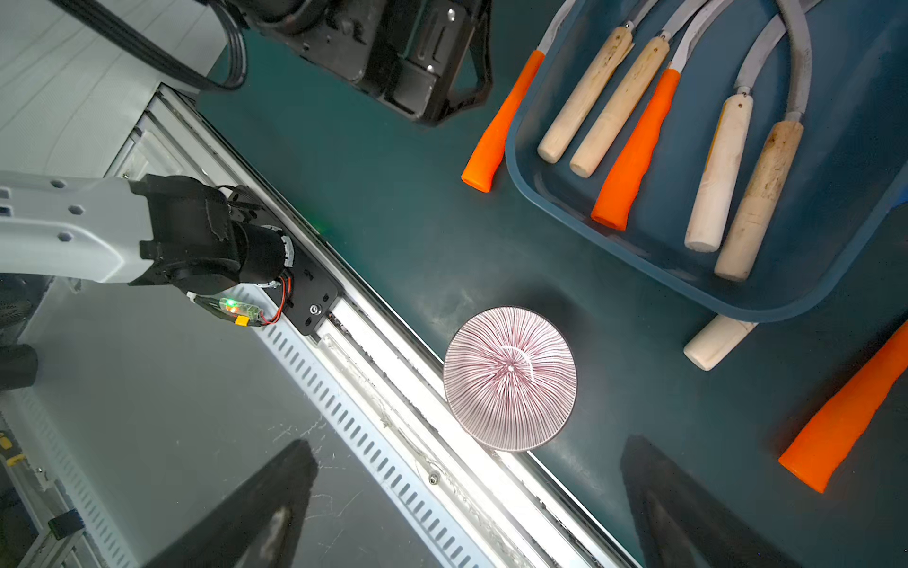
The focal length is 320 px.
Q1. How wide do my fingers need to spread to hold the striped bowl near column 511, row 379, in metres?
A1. around 0.113 metres

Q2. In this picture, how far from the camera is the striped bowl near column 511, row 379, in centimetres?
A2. around 30.5 centimetres

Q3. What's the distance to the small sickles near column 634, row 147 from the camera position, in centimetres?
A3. around 28.7 centimetres

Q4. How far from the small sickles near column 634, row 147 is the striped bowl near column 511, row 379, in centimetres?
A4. around 22.8 centimetres

